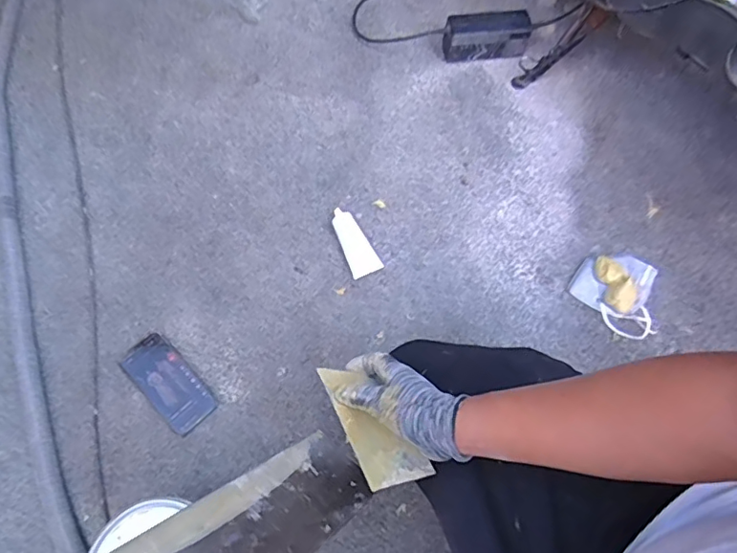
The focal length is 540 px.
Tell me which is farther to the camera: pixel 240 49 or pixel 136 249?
pixel 240 49

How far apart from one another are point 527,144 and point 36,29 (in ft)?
3.59

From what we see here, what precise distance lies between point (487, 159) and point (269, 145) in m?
0.42

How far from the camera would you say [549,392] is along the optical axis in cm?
43.3

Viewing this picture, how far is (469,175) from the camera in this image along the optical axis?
101.9 centimetres

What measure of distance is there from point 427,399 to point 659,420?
0.20 meters

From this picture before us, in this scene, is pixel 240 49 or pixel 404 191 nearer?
pixel 404 191

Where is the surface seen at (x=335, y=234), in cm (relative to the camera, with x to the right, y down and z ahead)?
(-5.8, -7.3, 94.3)

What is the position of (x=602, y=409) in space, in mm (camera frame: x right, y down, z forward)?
(170, 97, 402)

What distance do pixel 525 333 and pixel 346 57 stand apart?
2.225ft

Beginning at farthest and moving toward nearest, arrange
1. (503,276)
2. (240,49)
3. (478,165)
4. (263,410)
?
(240,49)
(478,165)
(503,276)
(263,410)

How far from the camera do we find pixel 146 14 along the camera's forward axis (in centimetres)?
119.9

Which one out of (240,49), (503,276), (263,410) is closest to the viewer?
(263,410)

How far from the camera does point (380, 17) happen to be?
1.19 metres

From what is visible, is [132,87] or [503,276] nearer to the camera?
[503,276]

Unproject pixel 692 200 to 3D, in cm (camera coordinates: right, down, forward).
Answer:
(59.5, -14.0, 102.0)

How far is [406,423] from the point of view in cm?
50.7

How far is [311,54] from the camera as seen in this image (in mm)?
1145

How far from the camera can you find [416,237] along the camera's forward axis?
95.8 cm

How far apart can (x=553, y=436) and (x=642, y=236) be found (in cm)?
67.3

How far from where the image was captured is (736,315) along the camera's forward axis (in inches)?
36.29

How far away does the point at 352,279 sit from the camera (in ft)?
2.99

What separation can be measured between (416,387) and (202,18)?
1020 mm
